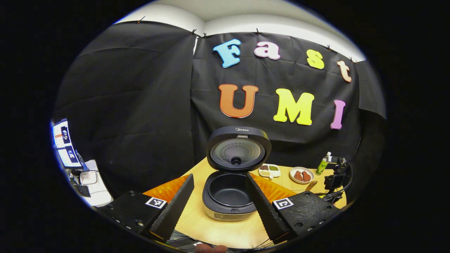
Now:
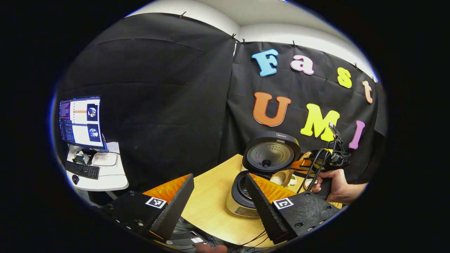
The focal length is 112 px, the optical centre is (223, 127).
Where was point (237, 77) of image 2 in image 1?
[199, 73]
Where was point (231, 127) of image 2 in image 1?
[201, 125]
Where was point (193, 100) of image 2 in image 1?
[154, 103]
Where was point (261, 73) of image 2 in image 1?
[224, 65]
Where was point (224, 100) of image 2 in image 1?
[188, 98]
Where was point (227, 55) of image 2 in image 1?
[187, 52]
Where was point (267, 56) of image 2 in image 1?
[229, 46]
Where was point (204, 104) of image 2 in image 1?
[167, 106]
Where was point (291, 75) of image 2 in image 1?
[255, 62]
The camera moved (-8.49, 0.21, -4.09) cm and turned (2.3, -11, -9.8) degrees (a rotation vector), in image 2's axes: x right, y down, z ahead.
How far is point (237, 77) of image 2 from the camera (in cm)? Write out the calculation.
Match in image 1: (199, 73)
Lens distortion: too large to triangulate
Depth by eye: about 98.6 cm
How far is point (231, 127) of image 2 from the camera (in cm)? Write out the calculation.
Match in image 1: (201, 125)
Lens distortion: small
Corrected for the turn = (201, 125) rotated by (-2.3, 11, 9.8) degrees = (223, 128)
Parallax in x = 223 - 231 = -8 px, too small to triangulate
Depth by eye: about 108.0 cm
